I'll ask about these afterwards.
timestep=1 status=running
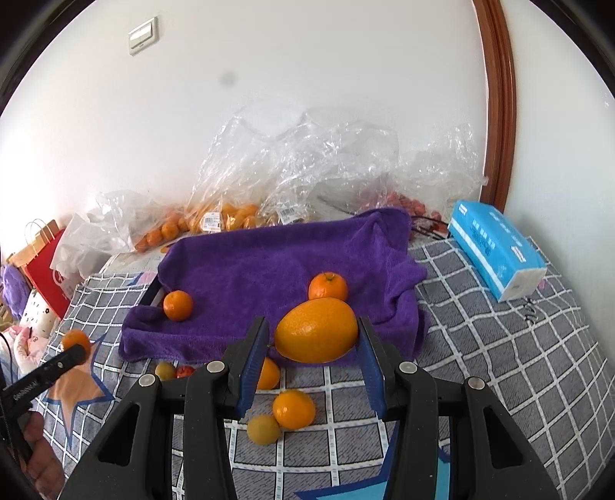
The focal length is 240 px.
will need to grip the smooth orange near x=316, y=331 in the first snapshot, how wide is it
Around 1.6 inches.

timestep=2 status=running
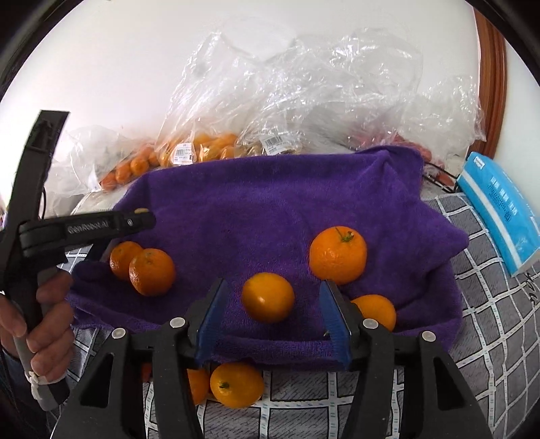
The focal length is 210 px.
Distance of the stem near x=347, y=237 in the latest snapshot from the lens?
Around 5.3 inches.

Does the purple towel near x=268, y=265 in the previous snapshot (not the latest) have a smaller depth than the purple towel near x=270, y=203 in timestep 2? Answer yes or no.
No.

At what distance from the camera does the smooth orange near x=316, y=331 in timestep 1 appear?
Around 4.0 inches.

